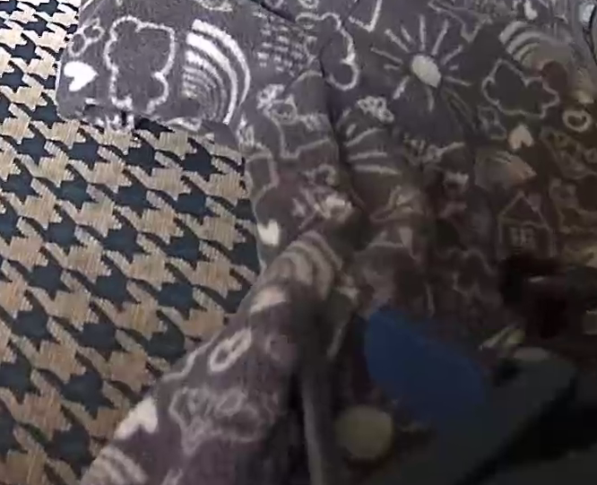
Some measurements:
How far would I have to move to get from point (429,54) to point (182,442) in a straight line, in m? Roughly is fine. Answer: 0.20 metres.
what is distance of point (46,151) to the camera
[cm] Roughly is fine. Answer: 27 centimetres.
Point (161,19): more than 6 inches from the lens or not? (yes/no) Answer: Yes.
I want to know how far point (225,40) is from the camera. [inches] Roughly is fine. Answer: 10 inches.
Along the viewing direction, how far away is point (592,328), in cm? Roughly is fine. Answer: 16 centimetres.
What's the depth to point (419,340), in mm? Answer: 123 millimetres.
